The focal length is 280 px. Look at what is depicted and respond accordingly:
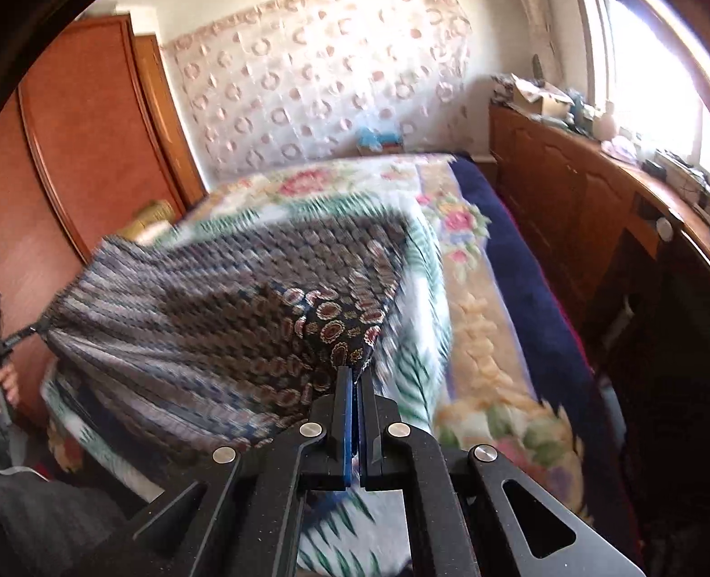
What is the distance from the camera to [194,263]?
0.358 m

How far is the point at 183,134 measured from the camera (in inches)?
69.82

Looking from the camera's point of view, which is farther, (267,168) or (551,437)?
(267,168)

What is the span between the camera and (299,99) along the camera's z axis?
1.674 meters

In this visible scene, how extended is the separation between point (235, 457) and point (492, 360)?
1.572 feet

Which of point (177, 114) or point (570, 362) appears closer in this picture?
point (570, 362)

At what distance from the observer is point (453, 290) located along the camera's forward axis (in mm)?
591

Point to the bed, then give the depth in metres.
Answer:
[490,335], 0.483 metres

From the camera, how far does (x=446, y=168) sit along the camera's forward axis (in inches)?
46.35

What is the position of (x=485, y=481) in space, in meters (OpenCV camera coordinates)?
(0.031, 0.045, 0.050)

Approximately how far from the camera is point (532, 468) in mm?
289

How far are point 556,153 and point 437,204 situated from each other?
2.401 feet

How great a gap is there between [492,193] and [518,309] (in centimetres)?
62.7

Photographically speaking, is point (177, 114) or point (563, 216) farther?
point (177, 114)

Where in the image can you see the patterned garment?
(197, 303)

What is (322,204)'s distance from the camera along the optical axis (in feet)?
1.451

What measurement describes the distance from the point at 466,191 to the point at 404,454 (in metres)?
1.077

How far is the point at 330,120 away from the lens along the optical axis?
179.0 centimetres

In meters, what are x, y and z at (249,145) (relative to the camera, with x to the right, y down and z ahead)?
(-0.830, -1.151, 1.927)
